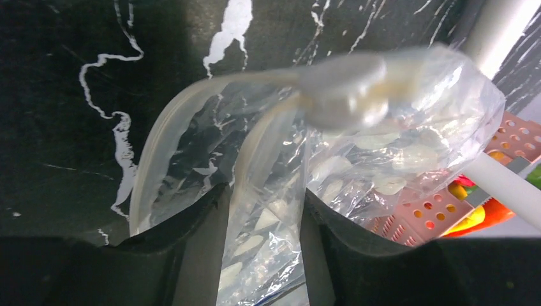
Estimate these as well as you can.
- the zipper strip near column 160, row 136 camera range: 4 inches
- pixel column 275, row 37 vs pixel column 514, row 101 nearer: pixel column 275, row 37
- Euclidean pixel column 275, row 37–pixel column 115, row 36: 2 inches
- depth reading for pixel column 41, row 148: 3 inches
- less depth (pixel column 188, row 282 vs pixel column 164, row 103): pixel column 188, row 282
